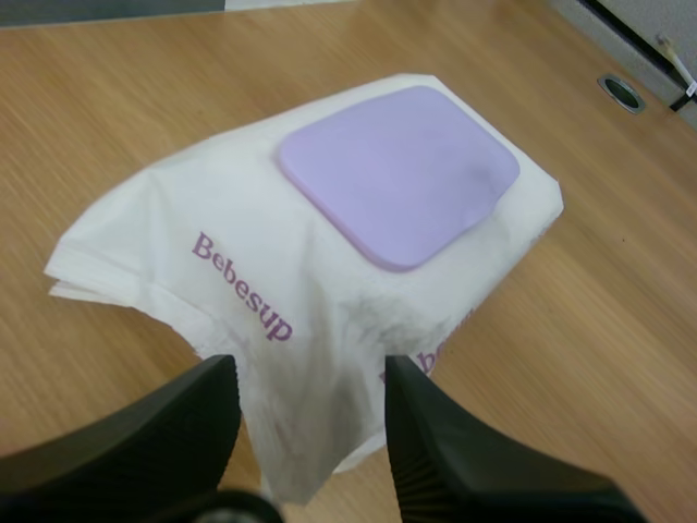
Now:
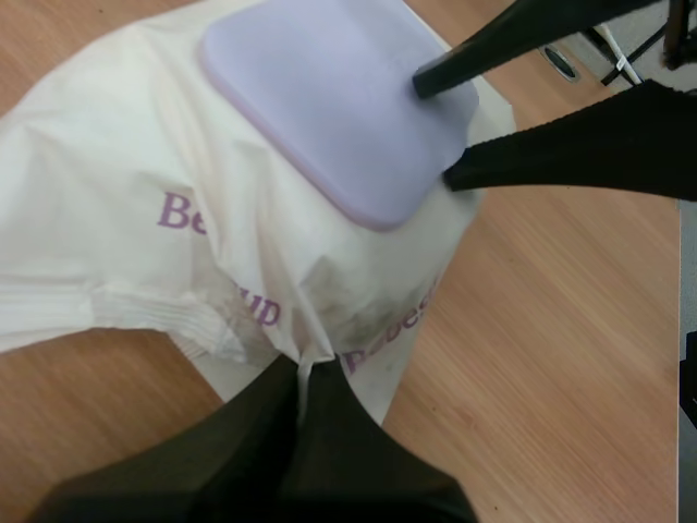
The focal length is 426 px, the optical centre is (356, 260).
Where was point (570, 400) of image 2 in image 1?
[603, 450]
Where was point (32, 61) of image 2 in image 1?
[151, 162]
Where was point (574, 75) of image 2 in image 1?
[638, 105]
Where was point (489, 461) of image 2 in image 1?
hidden
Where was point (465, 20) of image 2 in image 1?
[519, 63]
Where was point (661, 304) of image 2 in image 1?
out of view
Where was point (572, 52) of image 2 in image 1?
[637, 80]
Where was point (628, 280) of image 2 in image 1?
[681, 327]
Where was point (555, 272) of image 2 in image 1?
[597, 321]
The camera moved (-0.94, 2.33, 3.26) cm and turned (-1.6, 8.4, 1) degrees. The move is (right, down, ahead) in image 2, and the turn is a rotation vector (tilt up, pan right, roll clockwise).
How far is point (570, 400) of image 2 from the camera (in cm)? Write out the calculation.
In image 1: (603, 450)
Lens distortion: small
Corrected for the turn = (603, 450) rotated by (1.6, -8.4, -1) degrees = (526, 420)
Shift in x = 526 - 570 = -44 px
Pixels from centre = 526 - 356 = 170 px
Depth = (focal length * move right - pixels from centre * move ahead) / shift = (426 * (-0.94) - 170 * 3.26) / (-44) = (-400.44 - 554.2) / (-44) = -954.64 / (-44) = 21.7 cm
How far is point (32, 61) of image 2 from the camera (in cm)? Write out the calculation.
In image 1: (151, 162)
Lens distortion: small
Corrected for the turn = (151, 162) rotated by (1.6, -8.4, -1) degrees = (64, 145)
Shift in y = 145 - 61 = 84 px
Pixels from centre = 145 - 260 = -115 px
Depth = (focal length * move down - pixels from centre * move ahead) / shift = (426 * 2.33 - (-115) * 3.26) / 84 = (992.58 - (-374.9)) / 84 = 1367.48 / 84 = 16.3 cm
